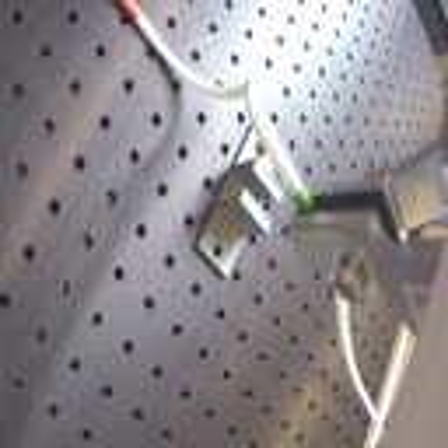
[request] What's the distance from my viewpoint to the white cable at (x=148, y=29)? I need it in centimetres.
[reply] Looks like 22.1 cm.
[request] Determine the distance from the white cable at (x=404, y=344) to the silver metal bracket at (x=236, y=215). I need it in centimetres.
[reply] I get 27.9 cm.
